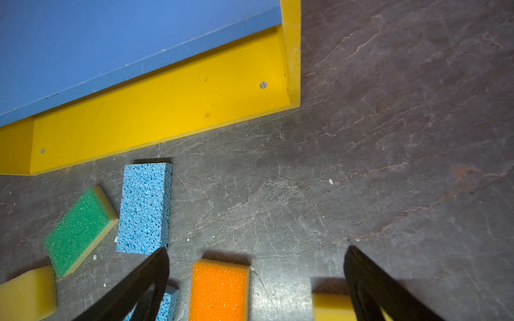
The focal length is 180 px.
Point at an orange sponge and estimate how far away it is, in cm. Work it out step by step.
Position in the image: (220, 285)
Endpoints: (191, 289), (248, 293)
Apparent size = √((248 − 191)² + (293 − 289)²) = 57 px
Actual size ≈ 7.0 cm
Depth = focal length × actual size ÷ apparent size = 180 × 7.0 ÷ 57 = 22.1 cm
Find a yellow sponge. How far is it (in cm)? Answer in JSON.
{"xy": [332, 306], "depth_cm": 17.7}
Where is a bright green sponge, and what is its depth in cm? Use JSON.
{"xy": [90, 220], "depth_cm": 27.5}
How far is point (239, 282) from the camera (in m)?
0.21
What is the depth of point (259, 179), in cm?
24.0
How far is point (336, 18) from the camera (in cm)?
24.7
